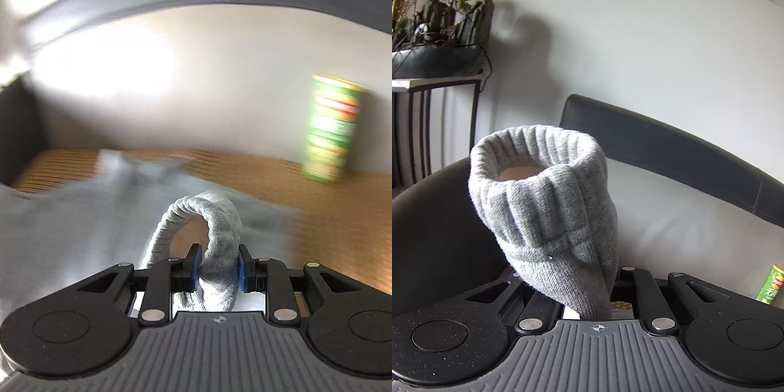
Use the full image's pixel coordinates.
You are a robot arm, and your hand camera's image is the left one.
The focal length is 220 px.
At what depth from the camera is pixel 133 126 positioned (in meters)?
0.50

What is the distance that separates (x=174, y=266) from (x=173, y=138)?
43.1 centimetres

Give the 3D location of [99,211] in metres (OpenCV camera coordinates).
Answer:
(-0.160, 0.024, 0.346)

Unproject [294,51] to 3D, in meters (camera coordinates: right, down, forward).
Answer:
(0.163, -0.256, 0.303)

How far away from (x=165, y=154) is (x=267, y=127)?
0.23 meters

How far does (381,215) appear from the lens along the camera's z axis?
341 mm

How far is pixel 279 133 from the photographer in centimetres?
42.3

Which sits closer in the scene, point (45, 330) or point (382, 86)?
point (45, 330)

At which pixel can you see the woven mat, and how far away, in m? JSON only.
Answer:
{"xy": [365, 226], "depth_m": 0.335}

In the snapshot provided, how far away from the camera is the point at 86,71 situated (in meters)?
0.42

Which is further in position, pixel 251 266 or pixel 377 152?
pixel 377 152

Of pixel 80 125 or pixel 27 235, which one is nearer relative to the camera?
pixel 27 235

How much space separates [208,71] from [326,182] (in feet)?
1.07

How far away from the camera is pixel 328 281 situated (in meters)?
0.07

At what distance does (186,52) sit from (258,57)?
13.2 cm

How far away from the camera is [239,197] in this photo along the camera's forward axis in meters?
0.38

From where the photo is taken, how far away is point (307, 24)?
0.846ft

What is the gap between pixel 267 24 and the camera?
0.28 meters
